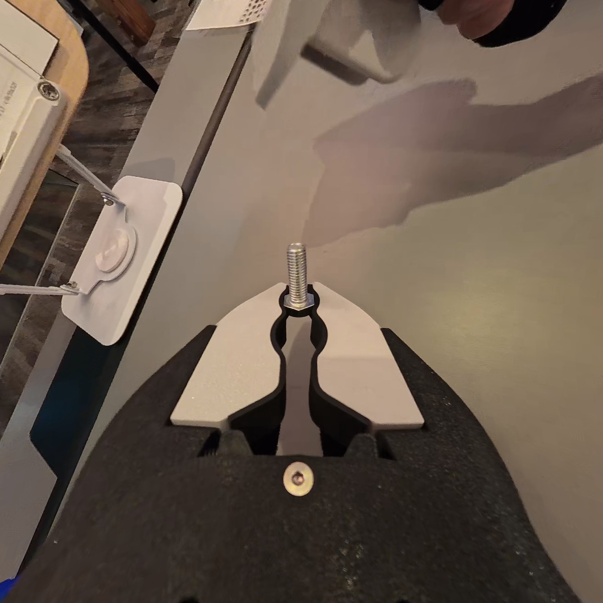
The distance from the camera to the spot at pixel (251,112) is 309 millimeters.
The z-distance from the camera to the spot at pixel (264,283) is 246 millimeters.
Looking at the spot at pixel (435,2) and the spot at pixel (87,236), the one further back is the spot at pixel (87,236).
